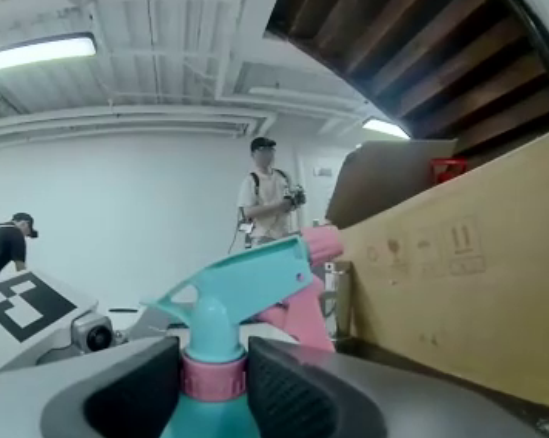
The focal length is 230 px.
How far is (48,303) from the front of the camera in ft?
0.322

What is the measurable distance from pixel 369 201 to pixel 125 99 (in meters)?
2.695

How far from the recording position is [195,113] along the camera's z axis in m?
2.158

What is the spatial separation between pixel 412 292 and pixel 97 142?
2996mm

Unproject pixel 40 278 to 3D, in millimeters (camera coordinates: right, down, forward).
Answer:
(-164, 43, 110)

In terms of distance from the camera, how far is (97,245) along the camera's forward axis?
1.976 meters

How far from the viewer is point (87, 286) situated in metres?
1.862

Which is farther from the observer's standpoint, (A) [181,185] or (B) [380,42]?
(A) [181,185]

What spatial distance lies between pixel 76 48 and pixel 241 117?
1689mm

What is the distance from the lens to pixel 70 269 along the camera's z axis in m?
1.817

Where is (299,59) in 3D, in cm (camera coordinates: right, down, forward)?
(27.4, -135.5, 182.7)

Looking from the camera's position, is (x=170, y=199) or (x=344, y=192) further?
(x=170, y=199)

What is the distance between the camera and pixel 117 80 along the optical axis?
1837 millimetres

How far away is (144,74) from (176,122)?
62.2 centimetres

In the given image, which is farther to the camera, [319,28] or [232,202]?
[232,202]

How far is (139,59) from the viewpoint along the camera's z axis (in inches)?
66.61

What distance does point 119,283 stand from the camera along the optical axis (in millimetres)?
2001

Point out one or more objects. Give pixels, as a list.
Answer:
- pink collar (216, 375)
